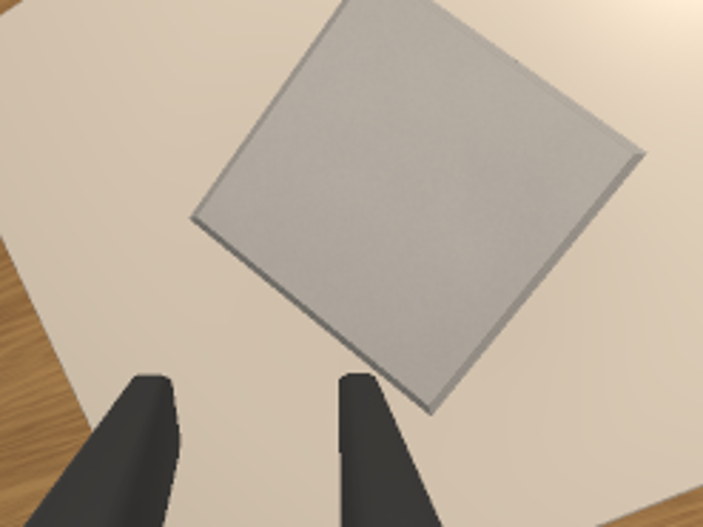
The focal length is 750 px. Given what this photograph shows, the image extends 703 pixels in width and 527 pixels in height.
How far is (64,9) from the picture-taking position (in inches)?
7.06

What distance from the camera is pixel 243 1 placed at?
0.171 meters

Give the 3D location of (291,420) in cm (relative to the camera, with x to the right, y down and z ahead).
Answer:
(-1.4, 3.6, 17.4)

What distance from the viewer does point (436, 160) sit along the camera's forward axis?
4.49 inches

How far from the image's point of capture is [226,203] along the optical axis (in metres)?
0.121

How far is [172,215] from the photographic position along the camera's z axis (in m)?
0.177

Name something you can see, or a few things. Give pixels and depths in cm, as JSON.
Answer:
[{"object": "cube", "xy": [411, 186], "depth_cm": 11.5}]

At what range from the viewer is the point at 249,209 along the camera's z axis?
0.120 m

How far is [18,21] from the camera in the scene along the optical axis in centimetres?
18.2

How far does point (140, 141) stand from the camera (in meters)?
0.178

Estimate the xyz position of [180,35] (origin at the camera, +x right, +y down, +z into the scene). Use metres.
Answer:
(-0.040, -0.054, 0.174)
